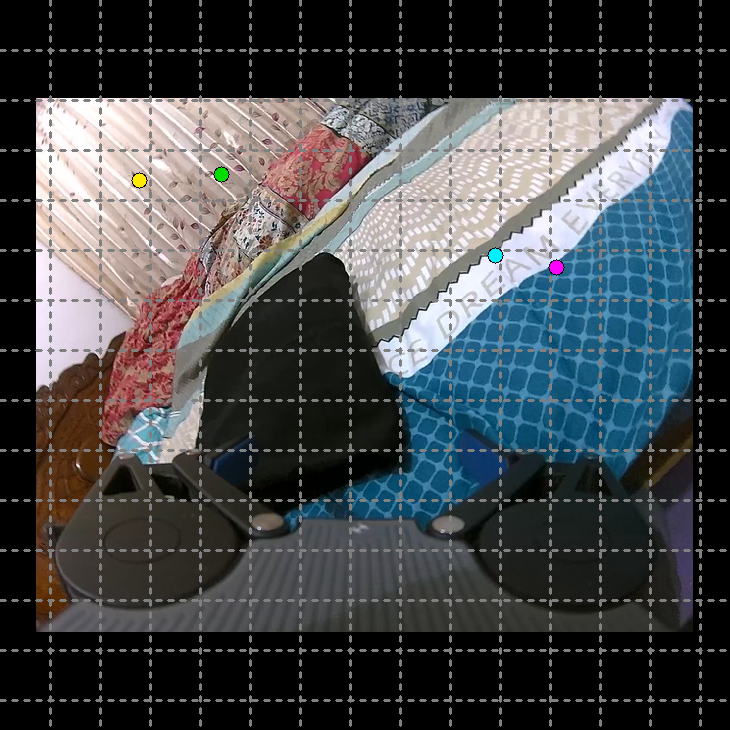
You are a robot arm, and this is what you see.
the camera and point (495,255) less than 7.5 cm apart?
no

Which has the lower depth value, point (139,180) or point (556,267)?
point (556,267)

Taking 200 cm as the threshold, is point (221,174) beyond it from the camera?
no

